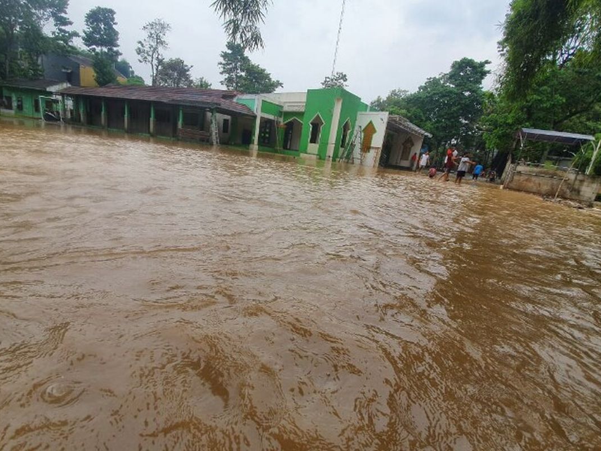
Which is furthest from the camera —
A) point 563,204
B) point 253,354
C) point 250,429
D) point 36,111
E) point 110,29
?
point 110,29

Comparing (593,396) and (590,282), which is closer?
(593,396)

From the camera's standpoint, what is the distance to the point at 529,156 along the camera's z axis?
2001 centimetres

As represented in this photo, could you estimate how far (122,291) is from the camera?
1.82 m

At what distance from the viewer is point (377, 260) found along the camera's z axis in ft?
9.76

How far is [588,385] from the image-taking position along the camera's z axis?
165 cm

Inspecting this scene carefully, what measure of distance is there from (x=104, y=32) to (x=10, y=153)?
51818 millimetres

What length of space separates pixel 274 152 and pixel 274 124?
2924 mm

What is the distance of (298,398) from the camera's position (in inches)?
50.2

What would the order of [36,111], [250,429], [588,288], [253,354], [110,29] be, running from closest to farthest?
[250,429]
[253,354]
[588,288]
[36,111]
[110,29]

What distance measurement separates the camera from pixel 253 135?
75.4ft

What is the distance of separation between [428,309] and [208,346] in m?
1.47

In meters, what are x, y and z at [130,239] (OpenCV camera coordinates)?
(-1.44, 0.12, 2.60)

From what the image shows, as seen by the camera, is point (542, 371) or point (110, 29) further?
point (110, 29)

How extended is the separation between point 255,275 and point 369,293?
83 cm

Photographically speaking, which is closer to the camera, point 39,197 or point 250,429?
point 250,429

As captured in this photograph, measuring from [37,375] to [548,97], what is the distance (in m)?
25.0

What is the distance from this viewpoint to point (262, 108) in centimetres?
2123

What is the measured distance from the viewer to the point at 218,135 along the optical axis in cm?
2218

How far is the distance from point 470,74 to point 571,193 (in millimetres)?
19026

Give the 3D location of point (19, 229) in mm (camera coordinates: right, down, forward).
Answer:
(-2290, 29, 2478)

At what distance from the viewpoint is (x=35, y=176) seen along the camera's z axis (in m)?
4.25

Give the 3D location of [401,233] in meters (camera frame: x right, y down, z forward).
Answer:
(1.28, 0.10, 4.11)
